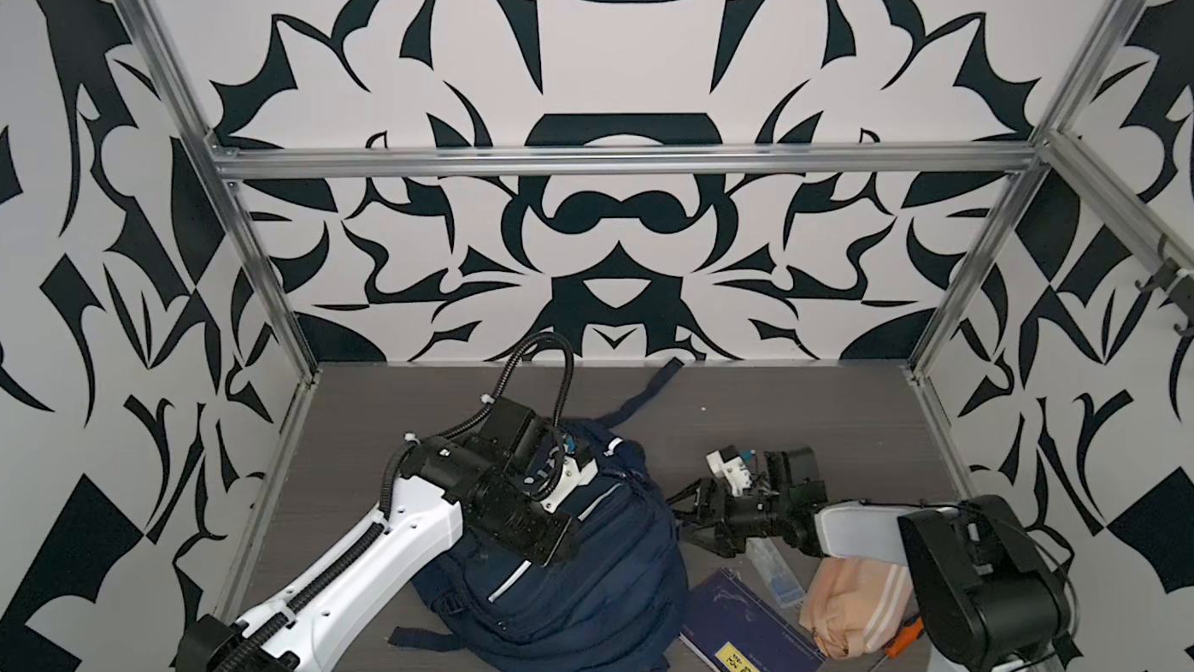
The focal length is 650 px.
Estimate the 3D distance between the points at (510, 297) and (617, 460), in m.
0.376
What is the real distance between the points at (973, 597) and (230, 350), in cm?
106.2
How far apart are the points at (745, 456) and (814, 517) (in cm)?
20.9
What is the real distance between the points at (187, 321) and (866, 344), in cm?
116.0
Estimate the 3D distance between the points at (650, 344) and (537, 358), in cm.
22.5
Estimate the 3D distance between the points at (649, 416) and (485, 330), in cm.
35.2
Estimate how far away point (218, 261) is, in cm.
100.9
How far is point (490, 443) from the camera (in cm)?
63.8
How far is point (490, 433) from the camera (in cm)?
64.3
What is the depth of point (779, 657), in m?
0.879
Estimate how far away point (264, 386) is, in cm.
112.1
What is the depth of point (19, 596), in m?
0.639
